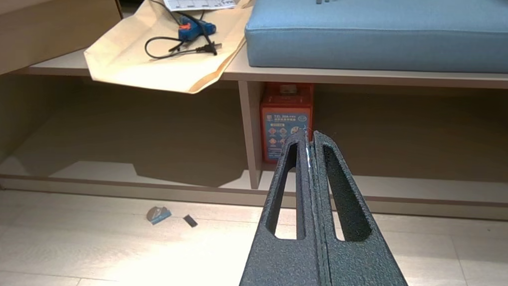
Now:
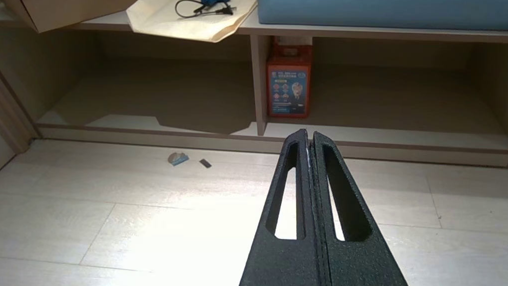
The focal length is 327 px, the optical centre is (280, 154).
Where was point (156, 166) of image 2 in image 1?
[132, 225]
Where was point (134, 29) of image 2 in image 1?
[93, 77]
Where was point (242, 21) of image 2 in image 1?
[227, 64]
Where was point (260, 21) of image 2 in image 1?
[250, 64]
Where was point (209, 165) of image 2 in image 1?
[195, 224]
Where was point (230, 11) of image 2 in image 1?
[213, 50]
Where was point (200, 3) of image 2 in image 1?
[177, 40]
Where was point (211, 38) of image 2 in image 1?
[189, 89]
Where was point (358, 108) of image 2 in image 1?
[368, 150]
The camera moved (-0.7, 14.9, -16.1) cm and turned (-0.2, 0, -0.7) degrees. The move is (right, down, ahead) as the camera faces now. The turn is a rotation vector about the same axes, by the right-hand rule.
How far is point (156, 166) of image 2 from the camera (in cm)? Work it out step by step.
In image 1: (132, 225)
Lens distortion: small
With the camera's turn undone = (132, 225) rotated by (0.2, 0, 0.7) degrees = (131, 222)
Parallax in y = 222 - 166 = 56 px
Pixels from centre = 222 - 154 = 68 px
Depth = (focal length · move down - pixels from centre · move ahead) / parallax = (327 · 14.9 - 68 · (-16.1)) / 56 = (4872.3 - (-1094.8)) / 56 = 5967.1 / 56 = 106.6 cm
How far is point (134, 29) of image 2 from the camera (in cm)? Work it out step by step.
In image 1: (93, 77)
Lens distortion: small
With the camera's turn undone = (93, 77) rotated by (0.2, 0, 0.7) degrees = (94, 74)
Parallax in y = 74 - 29 = 45 px
Pixels from centre = 74 - 154 = -80 px
Depth = (focal length · move down - pixels from centre · move ahead) / parallax = (327 · 14.9 - (-80) · (-16.1)) / 45 = (4872.3 - 1288) / 45 = 3584.3 / 45 = 79.7 cm
